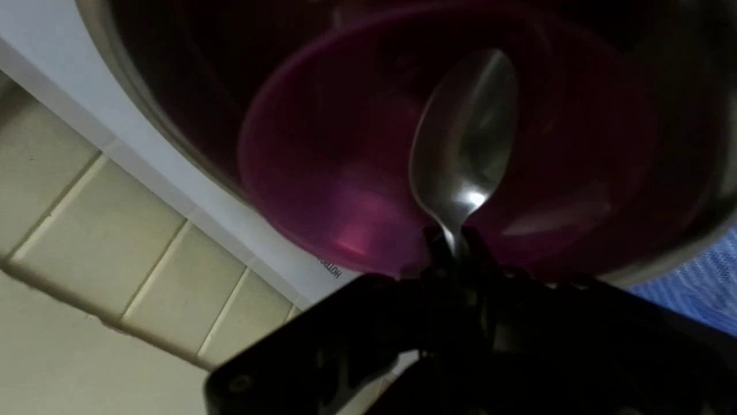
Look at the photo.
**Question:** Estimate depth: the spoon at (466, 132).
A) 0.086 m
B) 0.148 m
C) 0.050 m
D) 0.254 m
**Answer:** B

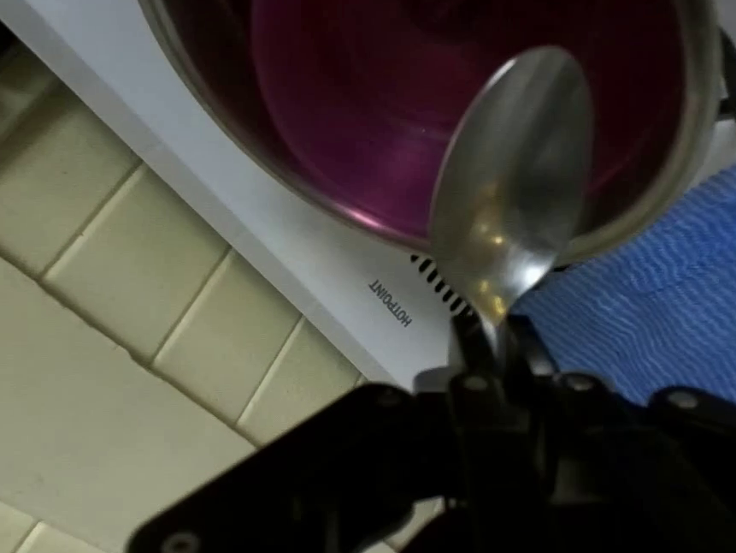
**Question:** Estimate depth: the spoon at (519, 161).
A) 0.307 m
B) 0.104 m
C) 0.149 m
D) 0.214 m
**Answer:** C

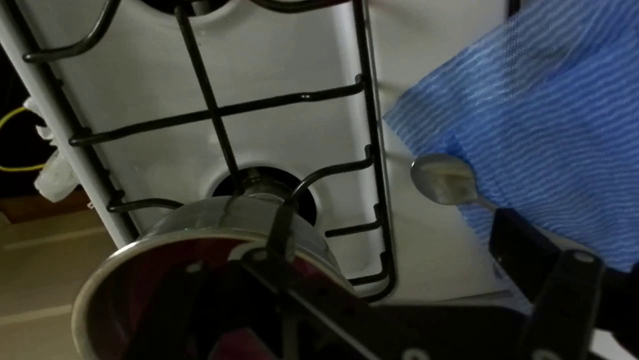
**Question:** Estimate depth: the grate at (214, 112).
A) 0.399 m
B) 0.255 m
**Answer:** B

